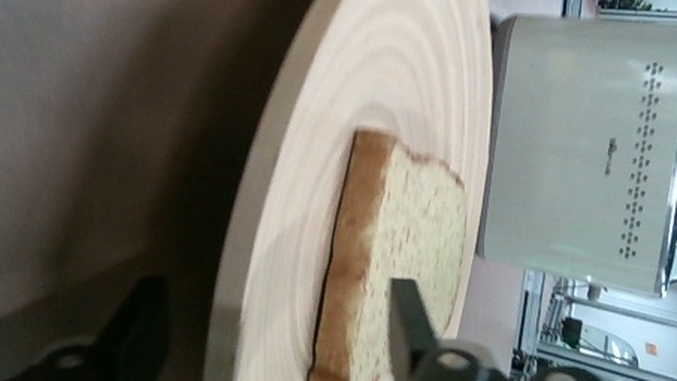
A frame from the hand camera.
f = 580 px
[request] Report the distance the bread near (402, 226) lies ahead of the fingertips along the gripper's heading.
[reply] ~8.9 cm
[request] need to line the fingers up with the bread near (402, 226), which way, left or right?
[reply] right
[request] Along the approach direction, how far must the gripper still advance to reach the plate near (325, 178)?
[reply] ~5.0 cm
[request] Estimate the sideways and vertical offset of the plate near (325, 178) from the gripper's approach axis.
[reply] 1.4 cm to the right, then 3.2 cm up
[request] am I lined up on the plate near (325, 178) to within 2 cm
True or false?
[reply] false
